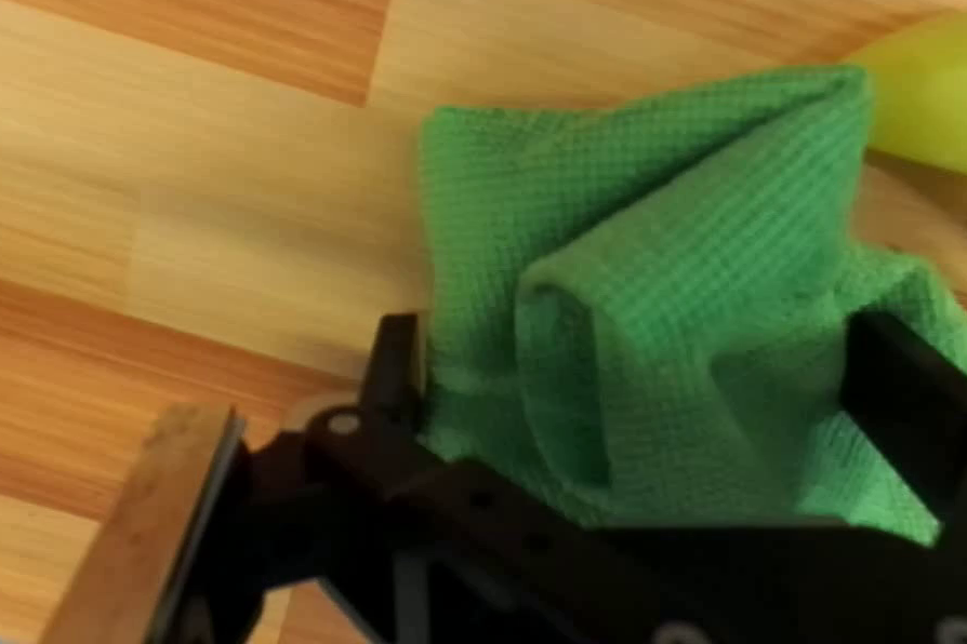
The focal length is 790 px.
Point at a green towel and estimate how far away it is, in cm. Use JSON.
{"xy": [656, 272], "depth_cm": 12.2}
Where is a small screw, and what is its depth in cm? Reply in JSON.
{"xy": [343, 424], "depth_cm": 11.3}
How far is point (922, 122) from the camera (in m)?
0.126
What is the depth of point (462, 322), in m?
0.139
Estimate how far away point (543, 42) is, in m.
0.134
